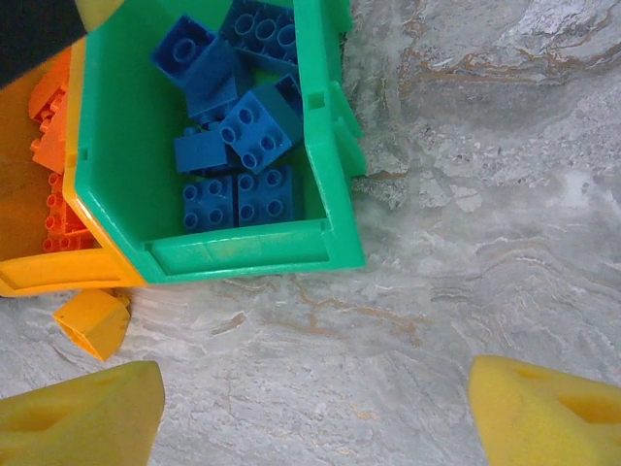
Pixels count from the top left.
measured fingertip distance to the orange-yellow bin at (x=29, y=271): 0.22m
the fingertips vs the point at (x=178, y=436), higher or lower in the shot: higher
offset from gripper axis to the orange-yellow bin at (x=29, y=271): 0.17m left, then 0.04m down
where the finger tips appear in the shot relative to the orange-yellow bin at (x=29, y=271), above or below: below
